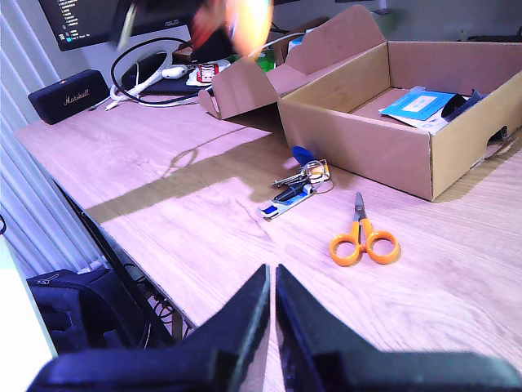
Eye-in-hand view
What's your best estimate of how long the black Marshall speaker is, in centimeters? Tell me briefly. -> Approximately 17.2 centimeters.
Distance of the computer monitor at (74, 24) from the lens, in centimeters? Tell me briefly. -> About 85.2 centimeters.
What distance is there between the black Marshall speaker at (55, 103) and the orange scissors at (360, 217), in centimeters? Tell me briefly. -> That's roughly 81.8 centimeters.
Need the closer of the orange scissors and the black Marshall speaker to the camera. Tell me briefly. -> Closer: the orange scissors
